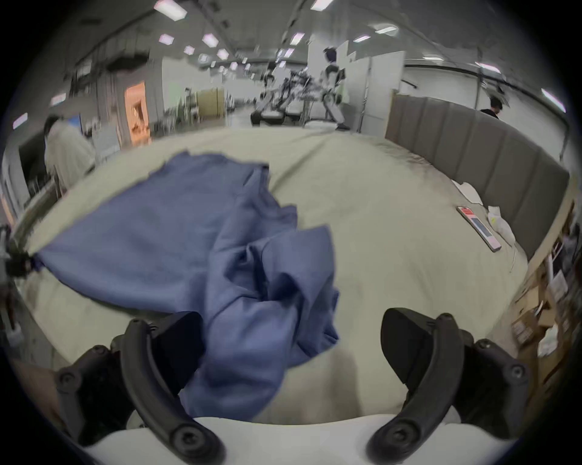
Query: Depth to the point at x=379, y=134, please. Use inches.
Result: 92.0 in.
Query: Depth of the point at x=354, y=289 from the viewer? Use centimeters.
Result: 16.4 cm.
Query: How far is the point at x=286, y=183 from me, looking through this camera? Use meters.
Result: 0.324 m.
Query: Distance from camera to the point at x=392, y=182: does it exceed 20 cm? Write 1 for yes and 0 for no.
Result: 1
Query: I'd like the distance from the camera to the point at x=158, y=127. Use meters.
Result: 4.475 m.
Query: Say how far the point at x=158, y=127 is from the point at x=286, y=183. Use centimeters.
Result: 759.1 cm.
